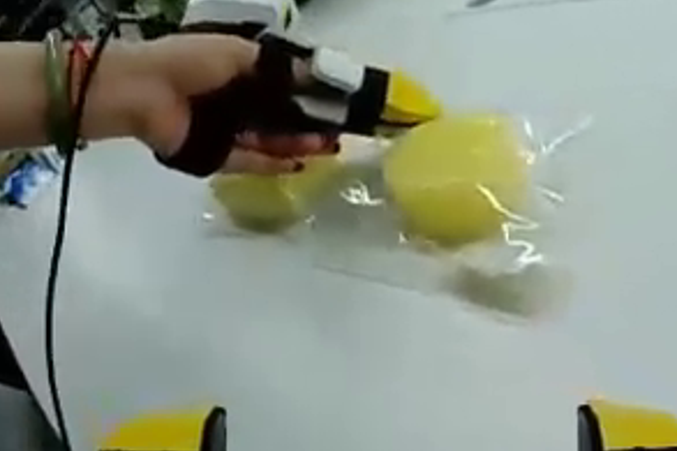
Input: Find the depth of the round bright-yellow silicone block located at (456,169). Tell me briefly.
Output: Depth: 25.4 cm.
Input: Determine the physical width of the round bright-yellow silicone block located at (456,169). Tell me briefly.
Output: About 7.4 cm, judging by the image.
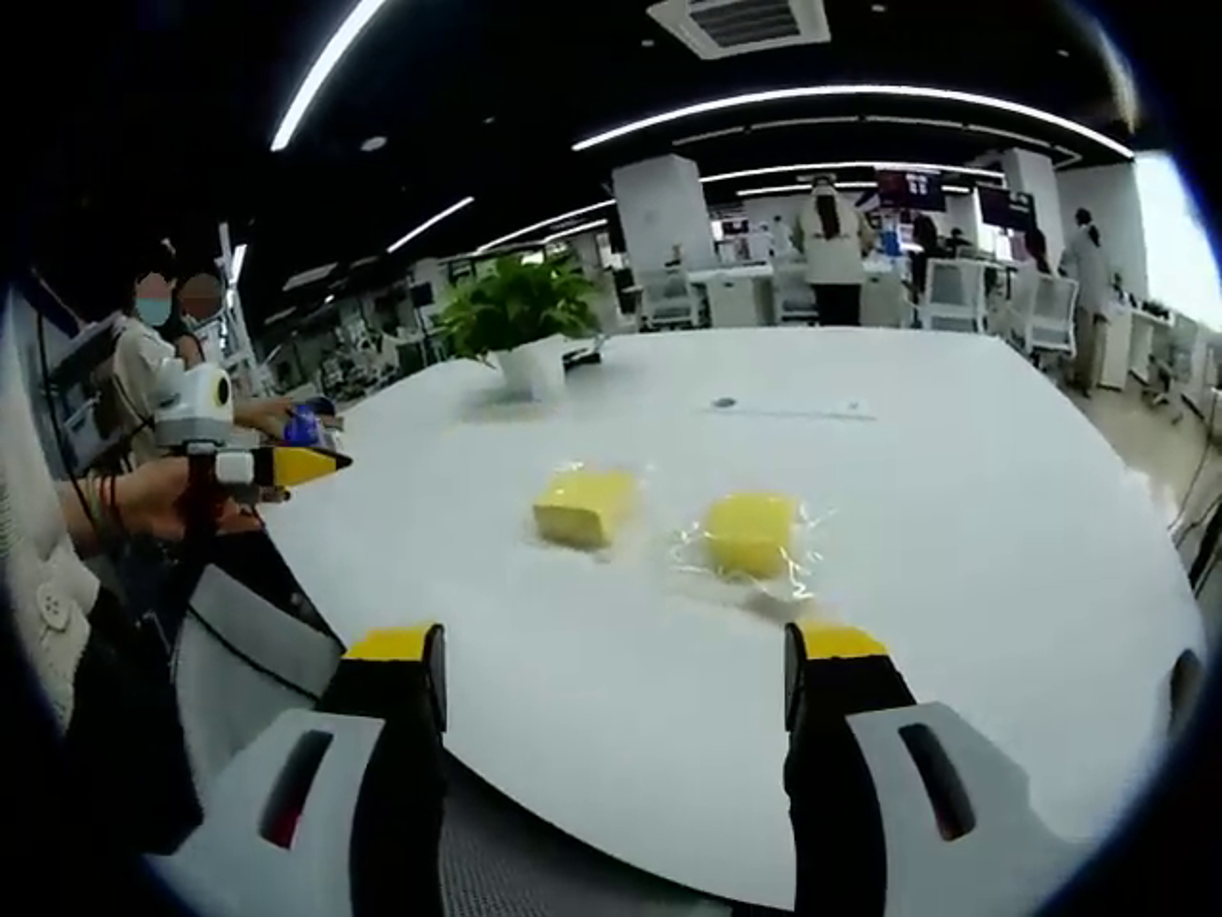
Input: Find the depth of the pale yellow silicone block located at (583,505). Tell me briefly.
Output: Depth: 39.9 cm.
Input: Determine the physical width of the pale yellow silicone block located at (583,505). Tell me briefly.
Output: About 10.0 cm, judging by the image.
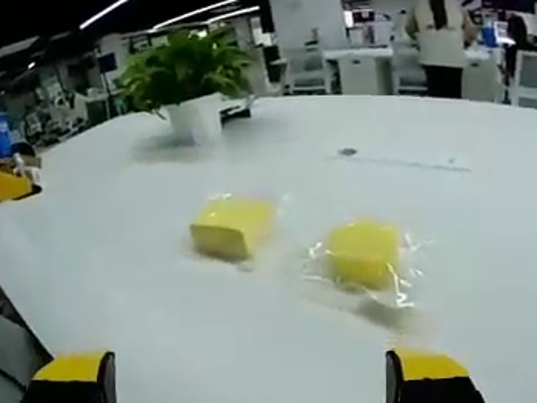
Input: Find the depth of the potted plant located at (180,79). Tell me briefly.
Output: Depth: 72.0 cm.
Input: Determine the physical width of the yellow silicone block located at (228,229). Tell me briefly.
Output: About 9.8 cm, judging by the image.
